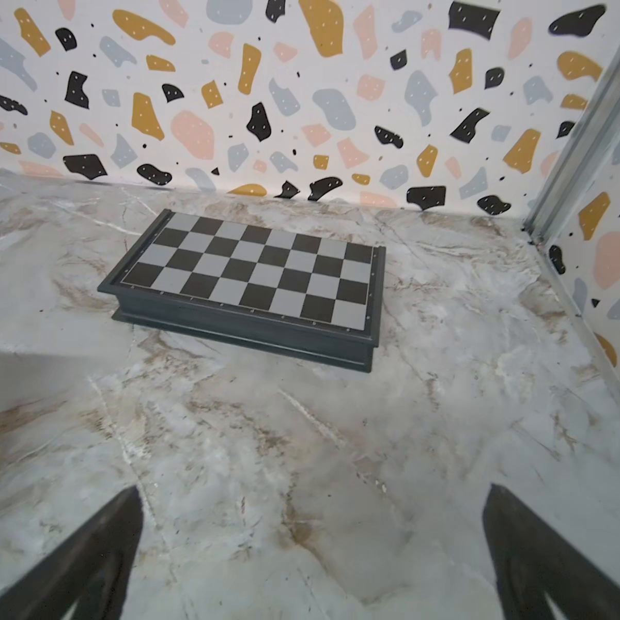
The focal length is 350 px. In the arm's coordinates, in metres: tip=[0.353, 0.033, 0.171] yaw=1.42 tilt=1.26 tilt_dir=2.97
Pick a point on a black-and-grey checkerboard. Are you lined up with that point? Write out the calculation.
Black-and-grey checkerboard: pixel (258, 267)
Where the gripper would land if lowered straight down: (301, 604)
Error right in the image ≈ -0.051 m
Error up in the image ≈ 0.230 m
Image right, in the arm's axes = (cos(yaw), sin(yaw)) = (cos(1.42), sin(1.42)) = (0.150, 0.989)
Image up, in the arm's axes = (-sin(yaw), cos(yaw)) = (-0.989, 0.150)
Move = error right × image right + error up × image up = -0.051 × (0.150, 0.989) + 0.230 × (-0.989, 0.150) = (-0.235, -0.016) m
Target = tip + move = (0.353, 0.033) + (-0.235, -0.016) = (0.118, 0.017) m
Length of the move = √((-0.235)² + (-0.016)²) = 0.236 m
Lined up (within 0.02 m)? 0.236 ≥ 0.02, so no
